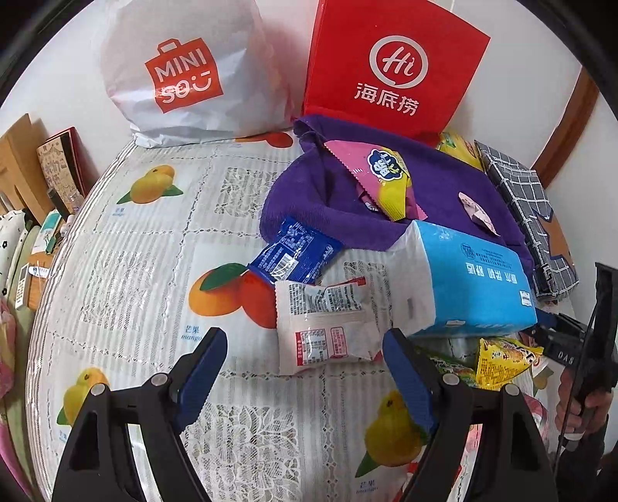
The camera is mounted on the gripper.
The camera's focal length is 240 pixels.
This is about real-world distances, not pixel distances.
**Question:** how far between pixel x=162, y=255 and pixel x=279, y=288
Tell me briefly.
**Answer:** Close to 11.2 cm.

**Question:** Please estimate how far pixel x=147, y=268 lies from pixel x=455, y=440. Tell me briefly.
**Answer:** I'd say 22.9 cm.

**Question:** Depth of pixel x=463, y=353 from the viewer? Tell me briefly.
**Answer:** Roughly 17.8 cm.

**Question:** Compute the depth of pixel x=455, y=440 in camera coordinates. Tell me briefly.
**Answer:** Maybe 4.2 cm.

